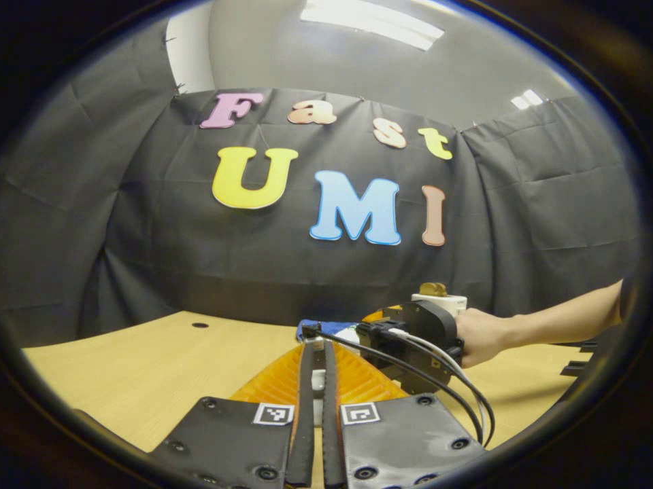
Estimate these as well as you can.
Locate the table with one point. [149, 367]
